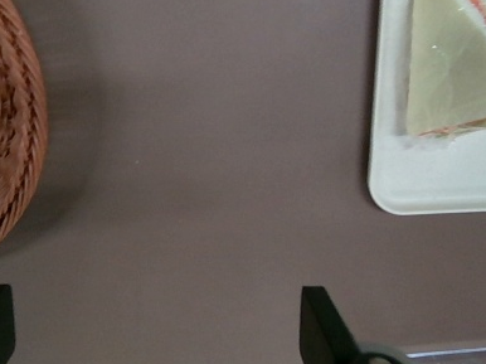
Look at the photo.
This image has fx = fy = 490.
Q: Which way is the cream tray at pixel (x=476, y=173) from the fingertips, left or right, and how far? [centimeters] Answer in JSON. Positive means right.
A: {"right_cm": 25.8}
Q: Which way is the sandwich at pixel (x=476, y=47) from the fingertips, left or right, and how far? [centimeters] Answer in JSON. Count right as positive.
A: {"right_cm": 20.0}
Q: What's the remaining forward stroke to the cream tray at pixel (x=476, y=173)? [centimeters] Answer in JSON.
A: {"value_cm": 25.9}
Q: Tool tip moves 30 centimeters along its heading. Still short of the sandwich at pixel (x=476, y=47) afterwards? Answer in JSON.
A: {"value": false}
